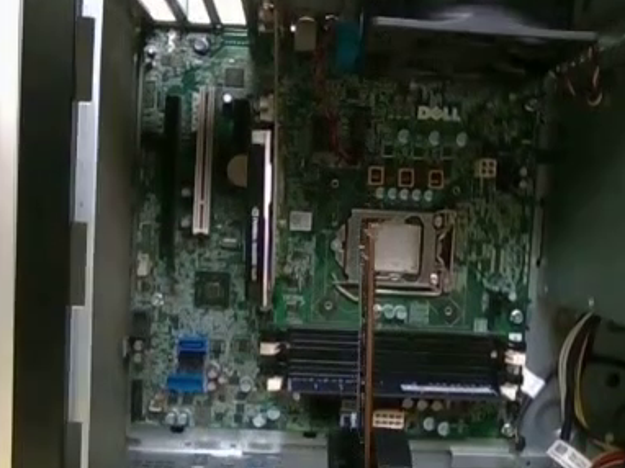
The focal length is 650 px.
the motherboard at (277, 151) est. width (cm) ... 24.5
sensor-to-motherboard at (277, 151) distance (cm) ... 32.7
